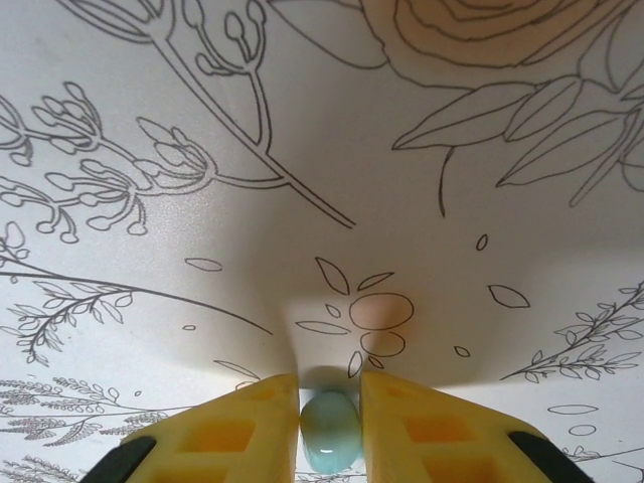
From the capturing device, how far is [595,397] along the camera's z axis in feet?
0.301

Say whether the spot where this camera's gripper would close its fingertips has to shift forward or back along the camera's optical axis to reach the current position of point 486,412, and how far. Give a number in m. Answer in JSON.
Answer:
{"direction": "back", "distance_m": 0.024}

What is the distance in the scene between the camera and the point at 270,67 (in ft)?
0.170

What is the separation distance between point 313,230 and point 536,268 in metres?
0.040

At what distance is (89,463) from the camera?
0.132 meters

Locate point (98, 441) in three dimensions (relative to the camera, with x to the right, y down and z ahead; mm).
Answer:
(-71, 63, 121)

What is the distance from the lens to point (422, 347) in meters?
0.084

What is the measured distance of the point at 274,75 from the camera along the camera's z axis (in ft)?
0.172

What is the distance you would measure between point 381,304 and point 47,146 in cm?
6.3

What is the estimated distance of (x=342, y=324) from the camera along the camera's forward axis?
0.267ft

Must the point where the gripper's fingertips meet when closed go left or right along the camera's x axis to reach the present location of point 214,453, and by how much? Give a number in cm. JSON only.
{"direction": "left", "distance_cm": 1.8}

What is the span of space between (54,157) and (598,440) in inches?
5.48

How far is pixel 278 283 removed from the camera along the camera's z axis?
0.247 feet

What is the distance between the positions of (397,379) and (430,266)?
0.095 ft

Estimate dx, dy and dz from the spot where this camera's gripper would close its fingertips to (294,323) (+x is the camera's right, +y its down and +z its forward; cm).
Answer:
(-0.8, -1.8, -1.1)

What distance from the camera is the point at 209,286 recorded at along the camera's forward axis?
3.03 inches

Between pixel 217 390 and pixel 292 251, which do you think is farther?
pixel 217 390

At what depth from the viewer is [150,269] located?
7.5 cm

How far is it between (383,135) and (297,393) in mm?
62

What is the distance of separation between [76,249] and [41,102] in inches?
1.10

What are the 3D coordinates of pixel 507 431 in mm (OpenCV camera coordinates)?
(30, 31, 63)

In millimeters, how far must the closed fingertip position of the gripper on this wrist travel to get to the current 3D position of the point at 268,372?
15

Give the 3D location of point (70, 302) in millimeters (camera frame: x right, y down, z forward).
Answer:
(-54, 13, 83)

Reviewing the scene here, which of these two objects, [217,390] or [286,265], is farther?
[217,390]

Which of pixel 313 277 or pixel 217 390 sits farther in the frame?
pixel 217 390
